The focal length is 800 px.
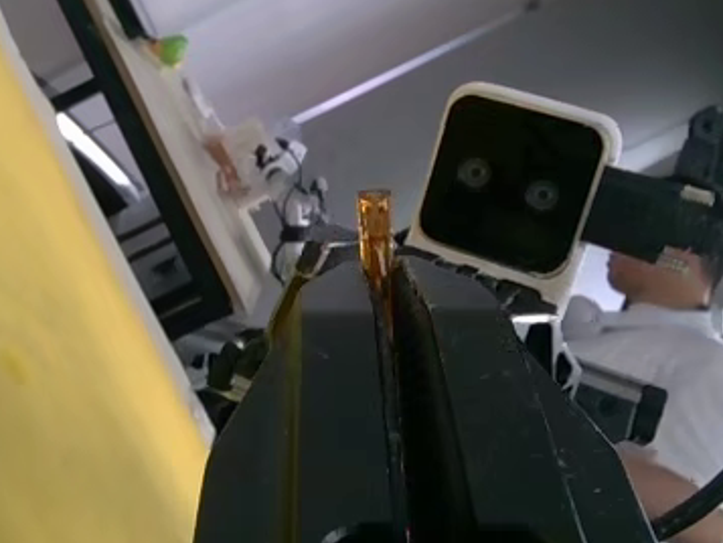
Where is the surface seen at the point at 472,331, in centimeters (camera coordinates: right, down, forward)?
(1.0, 0.5, 7.6)

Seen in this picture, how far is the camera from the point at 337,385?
0.227ft

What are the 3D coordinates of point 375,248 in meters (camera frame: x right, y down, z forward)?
(0.001, -0.003, 0.102)

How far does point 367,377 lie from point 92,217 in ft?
2.001

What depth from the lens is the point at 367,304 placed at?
8.0 cm

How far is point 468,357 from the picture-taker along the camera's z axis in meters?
0.073

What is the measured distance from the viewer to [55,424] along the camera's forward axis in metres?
0.369

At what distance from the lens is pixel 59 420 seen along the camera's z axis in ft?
1.238

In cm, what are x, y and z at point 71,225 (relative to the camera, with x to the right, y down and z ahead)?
(-21.4, -3.4, 56.4)

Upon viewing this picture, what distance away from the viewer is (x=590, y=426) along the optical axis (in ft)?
0.232

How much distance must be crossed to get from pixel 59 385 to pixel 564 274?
28.1cm

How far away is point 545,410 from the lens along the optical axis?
72 millimetres

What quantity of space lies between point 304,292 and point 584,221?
0.151 m

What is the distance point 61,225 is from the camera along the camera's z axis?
21.30 inches

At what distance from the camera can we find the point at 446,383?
2.79 inches
